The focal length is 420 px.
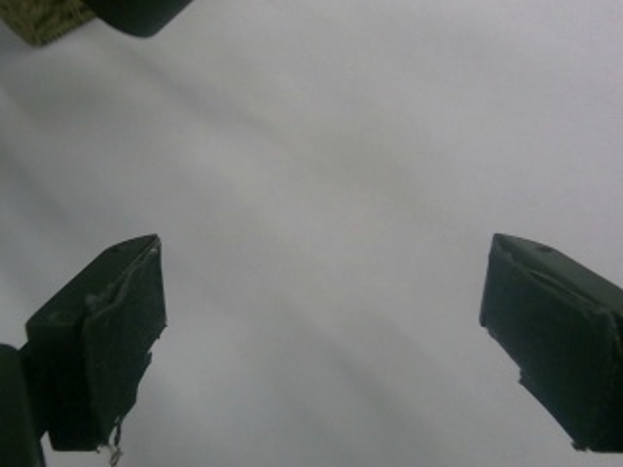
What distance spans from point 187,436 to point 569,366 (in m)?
0.137

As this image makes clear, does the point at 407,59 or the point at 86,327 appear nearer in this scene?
the point at 86,327

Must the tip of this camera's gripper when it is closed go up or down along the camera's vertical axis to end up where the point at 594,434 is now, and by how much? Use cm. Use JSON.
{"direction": "down", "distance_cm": 2.4}

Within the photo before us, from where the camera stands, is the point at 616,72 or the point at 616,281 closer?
the point at 616,281

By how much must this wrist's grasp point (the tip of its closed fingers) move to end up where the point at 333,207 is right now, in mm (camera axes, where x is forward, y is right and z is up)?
(94, 8, 19)

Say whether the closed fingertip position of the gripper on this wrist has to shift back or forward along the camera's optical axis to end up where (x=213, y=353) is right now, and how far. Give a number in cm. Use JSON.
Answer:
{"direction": "forward", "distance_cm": 6.0}

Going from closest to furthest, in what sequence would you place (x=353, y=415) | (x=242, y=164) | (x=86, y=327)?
(x=86, y=327)
(x=353, y=415)
(x=242, y=164)

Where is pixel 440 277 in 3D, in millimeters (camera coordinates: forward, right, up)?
(191, 57, -19)

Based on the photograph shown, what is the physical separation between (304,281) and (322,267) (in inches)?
0.40

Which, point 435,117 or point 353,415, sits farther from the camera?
point 435,117

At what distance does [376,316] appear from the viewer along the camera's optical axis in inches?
7.14

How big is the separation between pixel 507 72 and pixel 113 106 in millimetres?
229

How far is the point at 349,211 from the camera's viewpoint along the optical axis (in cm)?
20.6

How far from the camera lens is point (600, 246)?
0.654 feet

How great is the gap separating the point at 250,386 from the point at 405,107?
168 millimetres

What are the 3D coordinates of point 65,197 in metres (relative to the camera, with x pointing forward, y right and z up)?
(0.207, -0.125, 0.018)

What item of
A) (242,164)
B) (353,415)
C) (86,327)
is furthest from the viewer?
(242,164)

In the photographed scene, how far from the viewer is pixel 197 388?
16.6 centimetres

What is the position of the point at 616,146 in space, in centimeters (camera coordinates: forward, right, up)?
(22.7, 15.7, 4.5)

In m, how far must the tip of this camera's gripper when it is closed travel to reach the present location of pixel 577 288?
0.059

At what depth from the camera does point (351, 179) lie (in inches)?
8.44

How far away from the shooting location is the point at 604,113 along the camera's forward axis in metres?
0.239

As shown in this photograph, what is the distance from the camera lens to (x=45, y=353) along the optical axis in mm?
62

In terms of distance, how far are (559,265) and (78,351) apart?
0.266 feet

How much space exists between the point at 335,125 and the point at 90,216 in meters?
0.135

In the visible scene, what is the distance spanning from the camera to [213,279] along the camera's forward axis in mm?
188

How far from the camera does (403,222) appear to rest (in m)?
0.203
